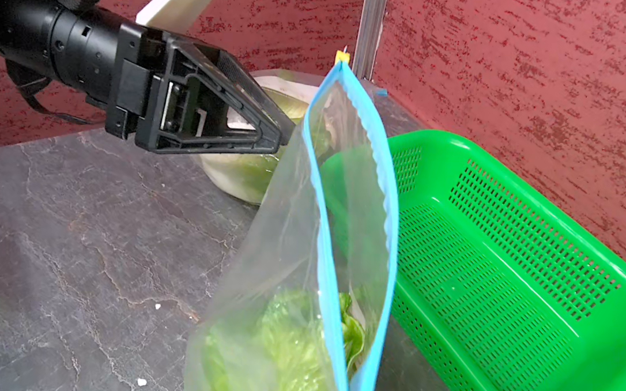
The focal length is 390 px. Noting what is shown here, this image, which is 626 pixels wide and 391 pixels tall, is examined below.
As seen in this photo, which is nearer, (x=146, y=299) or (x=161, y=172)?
(x=146, y=299)

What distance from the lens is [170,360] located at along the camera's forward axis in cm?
38.7

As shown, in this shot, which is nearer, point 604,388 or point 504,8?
point 604,388

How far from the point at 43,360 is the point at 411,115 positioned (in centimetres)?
73.1

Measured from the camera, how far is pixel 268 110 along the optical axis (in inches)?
12.69

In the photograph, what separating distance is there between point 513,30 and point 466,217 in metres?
0.287

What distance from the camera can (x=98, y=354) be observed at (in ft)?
1.262

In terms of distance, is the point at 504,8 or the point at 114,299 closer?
the point at 114,299

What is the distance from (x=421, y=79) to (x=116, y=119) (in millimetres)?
665

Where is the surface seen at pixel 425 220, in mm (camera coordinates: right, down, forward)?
(170, 36, 569)

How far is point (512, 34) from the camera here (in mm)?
617

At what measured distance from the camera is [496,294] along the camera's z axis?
0.481 meters

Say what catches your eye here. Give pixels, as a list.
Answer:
- zipper bag (278,264)

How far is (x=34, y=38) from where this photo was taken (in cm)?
27.8

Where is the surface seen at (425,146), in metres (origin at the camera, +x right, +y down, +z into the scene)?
(0.166, -0.065, 0.568)

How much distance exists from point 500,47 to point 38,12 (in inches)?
24.14

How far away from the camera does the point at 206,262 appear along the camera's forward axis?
478 millimetres

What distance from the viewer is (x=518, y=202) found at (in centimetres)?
50.2
